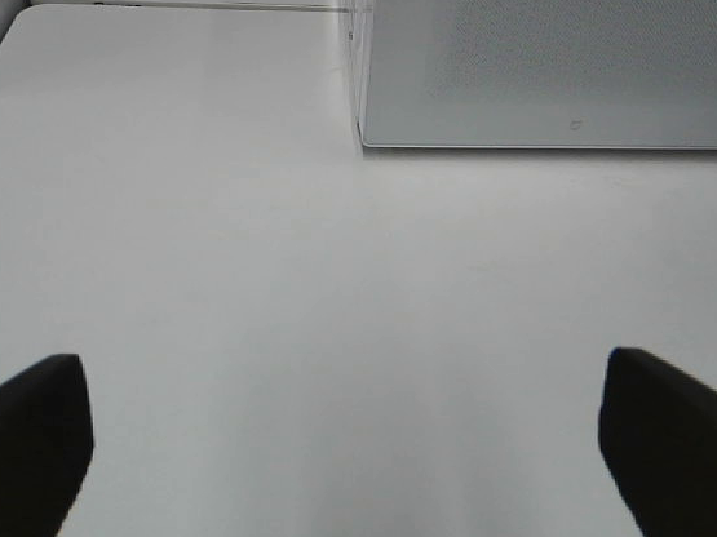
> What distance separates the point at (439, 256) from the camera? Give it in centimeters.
About 45.6 cm.
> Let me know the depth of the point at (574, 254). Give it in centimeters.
Maybe 45.9 cm.
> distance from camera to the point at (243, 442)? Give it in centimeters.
Roughly 36.8 cm from the viewpoint.
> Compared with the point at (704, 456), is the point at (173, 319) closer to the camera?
no
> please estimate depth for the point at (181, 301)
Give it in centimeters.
I'd estimate 42.7 cm.
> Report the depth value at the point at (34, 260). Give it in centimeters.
Depth: 44.5 cm.
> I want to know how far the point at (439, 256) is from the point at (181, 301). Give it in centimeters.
18.1 cm
